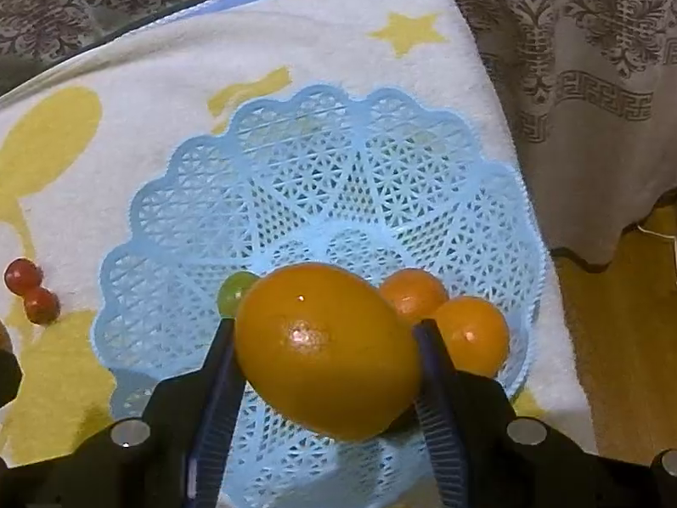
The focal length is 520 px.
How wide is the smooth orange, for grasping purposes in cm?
It's about 4.3 centimetres across.

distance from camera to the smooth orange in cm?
10.0 centimetres from the camera.

